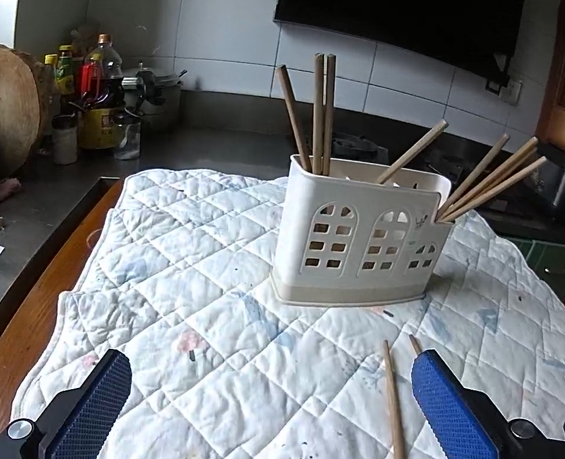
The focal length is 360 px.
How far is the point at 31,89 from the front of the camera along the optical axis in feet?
1.627

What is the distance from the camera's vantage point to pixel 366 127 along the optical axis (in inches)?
47.47

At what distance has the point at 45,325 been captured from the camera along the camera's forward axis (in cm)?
28.8

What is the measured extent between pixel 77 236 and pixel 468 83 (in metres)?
1.366

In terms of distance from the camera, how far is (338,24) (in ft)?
3.247

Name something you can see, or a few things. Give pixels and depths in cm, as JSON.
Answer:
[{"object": "white plastic utensil holder", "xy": [362, 238], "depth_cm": 34.7}, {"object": "quilted cloth", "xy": [210, 430], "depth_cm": 22.7}]

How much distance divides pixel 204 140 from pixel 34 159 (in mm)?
466

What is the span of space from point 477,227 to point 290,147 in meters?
0.576

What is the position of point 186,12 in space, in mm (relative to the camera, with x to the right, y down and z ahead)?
(-298, -700, 971)

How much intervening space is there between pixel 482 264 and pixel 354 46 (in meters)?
0.877

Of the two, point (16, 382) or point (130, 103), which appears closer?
point (16, 382)

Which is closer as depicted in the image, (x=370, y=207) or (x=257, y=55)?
(x=370, y=207)

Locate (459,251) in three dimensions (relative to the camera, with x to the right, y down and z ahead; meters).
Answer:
(0.300, 0.033, 0.559)

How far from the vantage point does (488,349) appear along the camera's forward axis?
1.142 ft

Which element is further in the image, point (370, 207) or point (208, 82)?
point (208, 82)

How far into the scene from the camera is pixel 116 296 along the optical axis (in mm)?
329

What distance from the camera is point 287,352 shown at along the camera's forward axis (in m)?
0.310

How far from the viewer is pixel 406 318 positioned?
38.0 centimetres
